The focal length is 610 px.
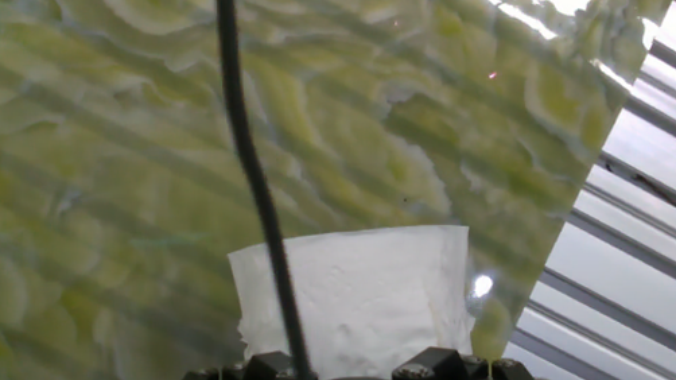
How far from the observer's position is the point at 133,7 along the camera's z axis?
1.129 ft

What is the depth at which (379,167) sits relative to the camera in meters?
0.351

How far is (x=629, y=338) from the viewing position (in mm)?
361

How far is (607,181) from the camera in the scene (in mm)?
366

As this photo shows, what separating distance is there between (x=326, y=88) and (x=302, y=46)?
0.028 m

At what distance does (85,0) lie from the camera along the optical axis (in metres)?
0.342

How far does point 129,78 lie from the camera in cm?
34.1

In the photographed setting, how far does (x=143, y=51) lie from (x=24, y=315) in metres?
0.154

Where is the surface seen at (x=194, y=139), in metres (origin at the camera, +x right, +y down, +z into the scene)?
(-0.080, -0.028, 0.342)

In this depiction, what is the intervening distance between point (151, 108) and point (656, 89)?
30.3 centimetres

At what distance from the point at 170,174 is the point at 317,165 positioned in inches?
3.18

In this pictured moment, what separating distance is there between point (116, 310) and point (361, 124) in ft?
0.551

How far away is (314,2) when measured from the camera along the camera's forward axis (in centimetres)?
35.4

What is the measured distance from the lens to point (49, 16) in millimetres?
339

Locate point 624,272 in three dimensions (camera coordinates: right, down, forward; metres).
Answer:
(0.174, 0.050, 0.363)

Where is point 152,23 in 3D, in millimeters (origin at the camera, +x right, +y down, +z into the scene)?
(-103, -92, 344)

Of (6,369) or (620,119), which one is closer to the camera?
(6,369)

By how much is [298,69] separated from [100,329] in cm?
17.8

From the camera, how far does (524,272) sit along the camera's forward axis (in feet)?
1.167

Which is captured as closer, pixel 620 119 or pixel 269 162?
pixel 269 162
